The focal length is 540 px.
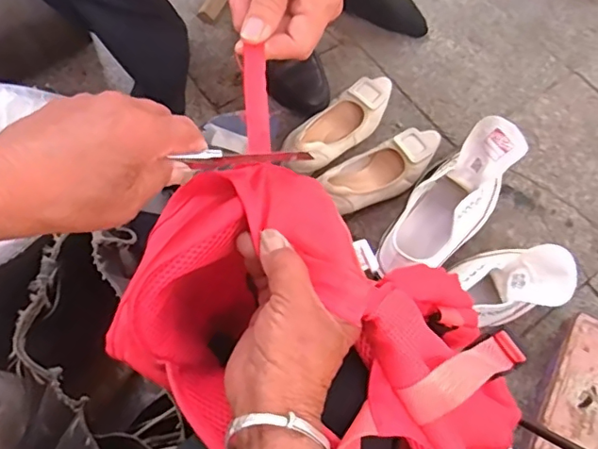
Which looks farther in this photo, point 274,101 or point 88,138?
point 274,101

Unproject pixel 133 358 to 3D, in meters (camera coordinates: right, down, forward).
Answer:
(-0.124, 0.101, 0.408)

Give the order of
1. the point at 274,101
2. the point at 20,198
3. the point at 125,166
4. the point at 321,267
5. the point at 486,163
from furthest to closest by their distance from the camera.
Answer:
the point at 274,101
the point at 486,163
the point at 321,267
the point at 125,166
the point at 20,198

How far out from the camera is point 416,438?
0.33 m

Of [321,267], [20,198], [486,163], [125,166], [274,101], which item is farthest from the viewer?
[274,101]

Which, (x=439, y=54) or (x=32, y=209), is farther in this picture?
(x=439, y=54)

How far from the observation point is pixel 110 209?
278 mm

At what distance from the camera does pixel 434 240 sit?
754 mm

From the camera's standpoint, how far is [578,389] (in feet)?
2.28

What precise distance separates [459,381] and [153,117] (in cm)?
24.0

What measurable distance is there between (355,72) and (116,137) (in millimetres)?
741

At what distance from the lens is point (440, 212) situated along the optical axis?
2.578 ft

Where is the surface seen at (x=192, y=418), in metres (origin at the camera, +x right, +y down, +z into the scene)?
(-0.066, 0.120, 0.336)

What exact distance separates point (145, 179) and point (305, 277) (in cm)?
10.5

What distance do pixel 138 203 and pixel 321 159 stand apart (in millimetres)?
560

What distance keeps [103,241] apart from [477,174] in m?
0.51

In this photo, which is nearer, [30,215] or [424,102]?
[30,215]

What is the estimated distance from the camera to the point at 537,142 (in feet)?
2.96

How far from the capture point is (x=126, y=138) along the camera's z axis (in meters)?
0.27

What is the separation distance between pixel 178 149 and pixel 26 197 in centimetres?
8.5

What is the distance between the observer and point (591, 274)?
815 mm

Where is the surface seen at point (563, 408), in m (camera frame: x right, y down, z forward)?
(0.333, 0.232, 0.684)

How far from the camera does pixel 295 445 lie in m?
0.28
